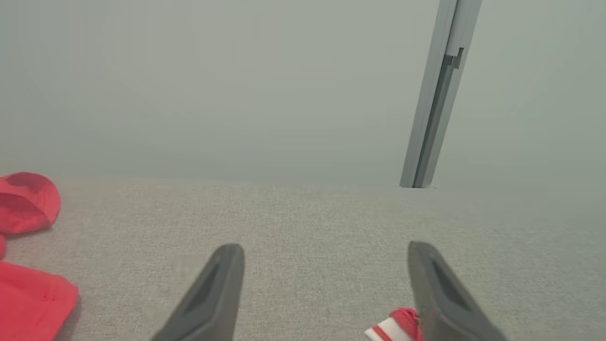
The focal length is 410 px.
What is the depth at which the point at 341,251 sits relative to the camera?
1.059ft

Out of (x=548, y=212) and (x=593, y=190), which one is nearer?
(x=548, y=212)

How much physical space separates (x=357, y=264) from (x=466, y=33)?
0.556 metres

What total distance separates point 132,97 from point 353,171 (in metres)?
0.385

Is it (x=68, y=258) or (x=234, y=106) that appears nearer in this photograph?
(x=68, y=258)

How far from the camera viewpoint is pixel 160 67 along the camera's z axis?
666mm

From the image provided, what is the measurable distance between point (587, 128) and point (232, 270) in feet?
2.967

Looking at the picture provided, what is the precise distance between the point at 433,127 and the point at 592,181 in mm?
386

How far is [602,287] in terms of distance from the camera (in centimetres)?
30.2

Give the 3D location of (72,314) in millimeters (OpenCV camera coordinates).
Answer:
(-138, 86, 244)

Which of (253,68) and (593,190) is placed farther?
(593,190)

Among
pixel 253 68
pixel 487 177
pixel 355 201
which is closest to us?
pixel 355 201

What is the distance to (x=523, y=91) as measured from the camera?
2.458ft

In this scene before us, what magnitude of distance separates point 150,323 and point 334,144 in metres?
0.538

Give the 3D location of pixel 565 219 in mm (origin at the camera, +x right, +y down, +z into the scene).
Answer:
(283, 52, 420)

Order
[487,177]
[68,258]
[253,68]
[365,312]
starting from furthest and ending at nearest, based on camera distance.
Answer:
1. [487,177]
2. [253,68]
3. [68,258]
4. [365,312]

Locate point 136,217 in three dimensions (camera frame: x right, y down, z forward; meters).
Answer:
(-0.142, 0.041, 0.360)

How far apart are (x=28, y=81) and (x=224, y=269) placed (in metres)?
0.702

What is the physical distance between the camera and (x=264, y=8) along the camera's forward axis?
654 millimetres

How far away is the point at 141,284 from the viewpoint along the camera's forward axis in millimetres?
274

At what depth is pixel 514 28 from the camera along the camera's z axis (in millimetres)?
711

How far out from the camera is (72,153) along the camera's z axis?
27.32 inches

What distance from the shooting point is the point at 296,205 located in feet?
1.325
